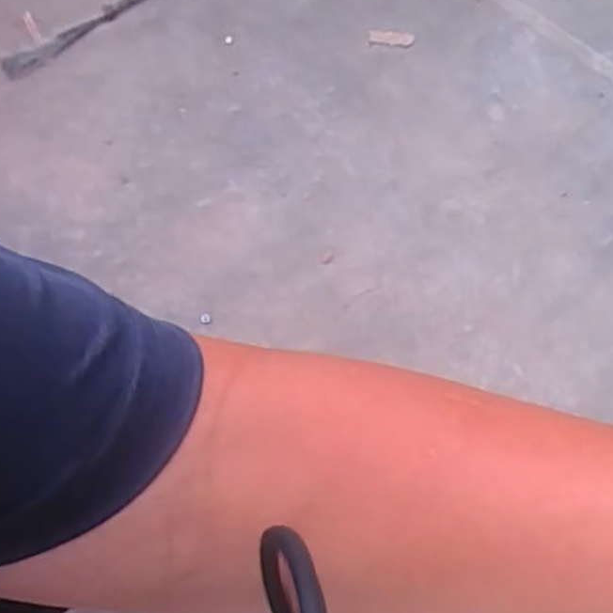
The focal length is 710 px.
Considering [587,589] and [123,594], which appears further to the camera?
[123,594]

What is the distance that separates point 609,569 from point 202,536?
117mm

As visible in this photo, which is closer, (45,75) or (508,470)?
(508,470)

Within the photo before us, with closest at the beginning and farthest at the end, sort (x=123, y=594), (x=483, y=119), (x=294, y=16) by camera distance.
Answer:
(x=123, y=594)
(x=483, y=119)
(x=294, y=16)

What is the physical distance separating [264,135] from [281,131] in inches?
0.86

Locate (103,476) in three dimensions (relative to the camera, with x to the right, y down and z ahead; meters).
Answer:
(-0.050, 0.044, 0.188)

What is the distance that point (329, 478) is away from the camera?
0.200 metres

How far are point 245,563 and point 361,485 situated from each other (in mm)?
42

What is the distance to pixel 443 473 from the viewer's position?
196 millimetres

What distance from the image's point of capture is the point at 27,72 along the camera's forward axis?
1.034m

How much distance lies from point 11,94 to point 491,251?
2.127 ft

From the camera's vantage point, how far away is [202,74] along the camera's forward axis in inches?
38.97

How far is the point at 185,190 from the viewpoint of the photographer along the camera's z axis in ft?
2.973

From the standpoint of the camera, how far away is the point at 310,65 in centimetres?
99.2

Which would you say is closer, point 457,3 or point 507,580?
point 507,580

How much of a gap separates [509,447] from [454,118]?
0.781m

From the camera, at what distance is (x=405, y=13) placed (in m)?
1.006

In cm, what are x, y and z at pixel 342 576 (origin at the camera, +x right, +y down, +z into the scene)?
(1.0, 7.8, 19.8)

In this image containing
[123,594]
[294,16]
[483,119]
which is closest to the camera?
[123,594]

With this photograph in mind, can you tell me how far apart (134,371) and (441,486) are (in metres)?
0.090

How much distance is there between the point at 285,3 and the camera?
3.385 feet

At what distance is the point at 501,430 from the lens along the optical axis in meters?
0.205

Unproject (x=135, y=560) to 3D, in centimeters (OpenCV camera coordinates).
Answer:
(-4.7, 7.3, 20.5)
